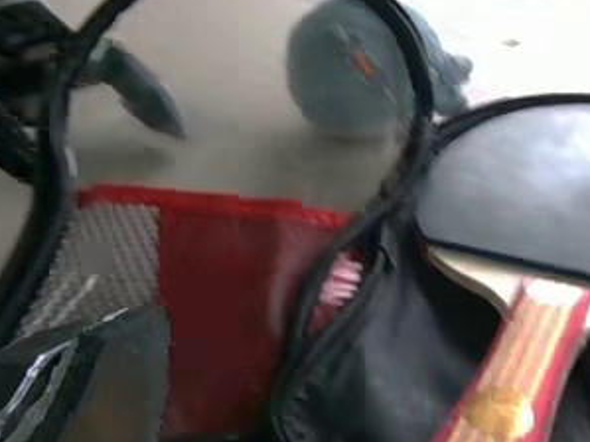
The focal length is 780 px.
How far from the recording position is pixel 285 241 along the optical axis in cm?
29.2

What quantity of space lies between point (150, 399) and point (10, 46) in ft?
1.078

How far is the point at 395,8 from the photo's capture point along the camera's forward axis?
0.357m

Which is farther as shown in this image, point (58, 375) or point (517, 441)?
point (517, 441)

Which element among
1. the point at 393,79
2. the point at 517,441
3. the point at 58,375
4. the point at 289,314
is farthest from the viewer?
the point at 393,79

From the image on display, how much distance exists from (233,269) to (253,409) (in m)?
0.060

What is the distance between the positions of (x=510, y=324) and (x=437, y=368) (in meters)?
0.028

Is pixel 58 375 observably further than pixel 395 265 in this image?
No

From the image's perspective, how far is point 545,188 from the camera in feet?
1.017

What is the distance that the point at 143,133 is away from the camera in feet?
1.392

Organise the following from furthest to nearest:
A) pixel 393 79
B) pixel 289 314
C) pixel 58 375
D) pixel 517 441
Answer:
pixel 393 79, pixel 289 314, pixel 517 441, pixel 58 375

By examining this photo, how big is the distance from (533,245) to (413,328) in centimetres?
6.1

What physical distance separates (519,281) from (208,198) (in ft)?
0.408

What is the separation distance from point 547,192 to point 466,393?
0.390 feet

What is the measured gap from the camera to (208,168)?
15.11 inches

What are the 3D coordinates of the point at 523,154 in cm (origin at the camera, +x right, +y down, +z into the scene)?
(9.9, -2.9, 33.2)

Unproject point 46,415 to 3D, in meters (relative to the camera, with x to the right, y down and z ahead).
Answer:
(-0.022, 0.017, 0.069)

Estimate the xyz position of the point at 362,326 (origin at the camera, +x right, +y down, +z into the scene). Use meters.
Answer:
(0.022, 0.035, 0.253)

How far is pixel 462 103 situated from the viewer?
0.383 metres

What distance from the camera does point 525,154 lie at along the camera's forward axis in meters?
0.332

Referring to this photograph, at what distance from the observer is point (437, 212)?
303mm

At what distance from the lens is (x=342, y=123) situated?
0.369 meters
